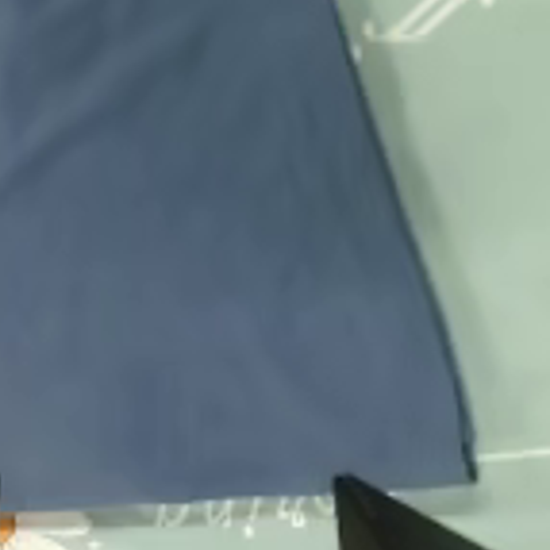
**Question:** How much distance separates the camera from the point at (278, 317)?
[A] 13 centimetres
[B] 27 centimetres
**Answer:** B

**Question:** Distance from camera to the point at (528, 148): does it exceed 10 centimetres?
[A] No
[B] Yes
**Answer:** B

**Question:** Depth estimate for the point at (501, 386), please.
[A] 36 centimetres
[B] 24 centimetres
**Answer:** B

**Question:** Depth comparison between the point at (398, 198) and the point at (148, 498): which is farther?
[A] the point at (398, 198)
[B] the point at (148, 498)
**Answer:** B

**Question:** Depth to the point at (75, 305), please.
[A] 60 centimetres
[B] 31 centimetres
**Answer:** B

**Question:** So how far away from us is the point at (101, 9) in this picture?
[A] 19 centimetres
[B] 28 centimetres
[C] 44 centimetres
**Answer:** B

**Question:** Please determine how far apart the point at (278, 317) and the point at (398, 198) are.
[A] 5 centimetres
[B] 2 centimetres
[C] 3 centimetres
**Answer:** A

